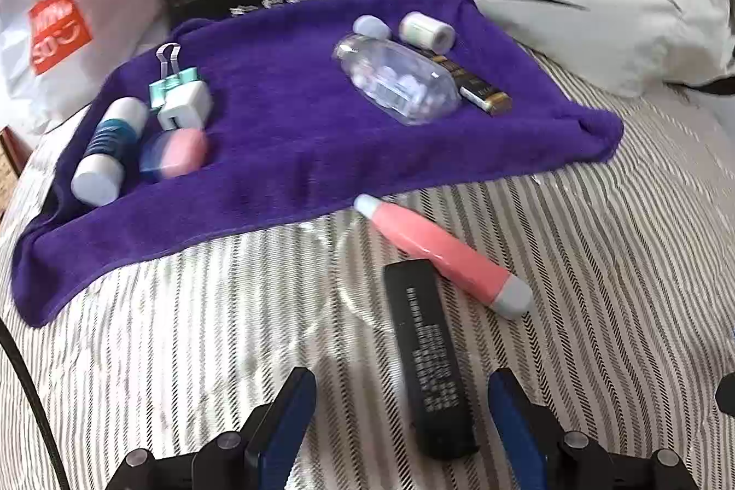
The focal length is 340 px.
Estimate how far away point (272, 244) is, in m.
0.148
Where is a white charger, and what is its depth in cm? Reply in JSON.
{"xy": [186, 107], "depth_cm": 15.1}
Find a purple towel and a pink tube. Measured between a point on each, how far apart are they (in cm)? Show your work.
Purple towel: at (297, 126), depth ≈ 17.3 cm
Pink tube: at (443, 256), depth ≈ 13.8 cm
Gap across the image ≈ 11.3 cm
Depth gap = 17.3 − 13.8 = 3.5 cm
Straight-line distance = √(gap across the image² + depth gap²) = √(11.3² + 3.5²) = 11.8 cm
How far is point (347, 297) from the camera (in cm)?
14.0
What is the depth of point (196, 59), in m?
0.201
